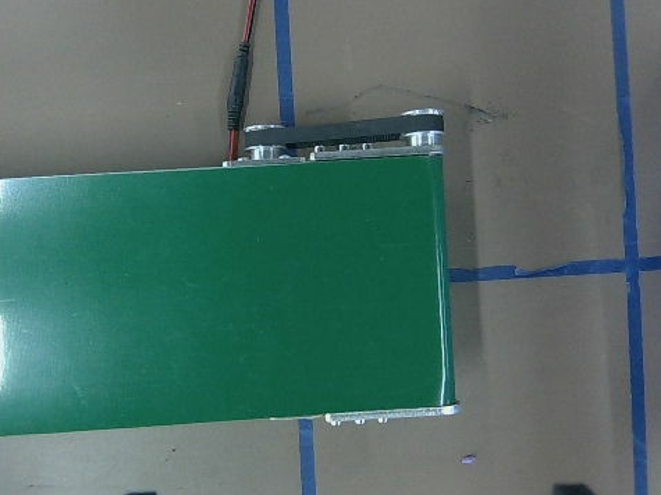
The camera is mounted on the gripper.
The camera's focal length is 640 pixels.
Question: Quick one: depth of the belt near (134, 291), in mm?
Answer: ~376 millimetres

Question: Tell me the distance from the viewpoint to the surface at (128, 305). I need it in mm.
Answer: ~376 millimetres

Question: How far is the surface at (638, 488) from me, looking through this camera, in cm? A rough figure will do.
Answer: ~47 centimetres

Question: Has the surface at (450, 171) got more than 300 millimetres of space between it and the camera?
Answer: Yes

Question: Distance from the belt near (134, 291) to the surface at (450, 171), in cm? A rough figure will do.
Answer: ~23 centimetres

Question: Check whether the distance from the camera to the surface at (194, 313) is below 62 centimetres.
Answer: Yes

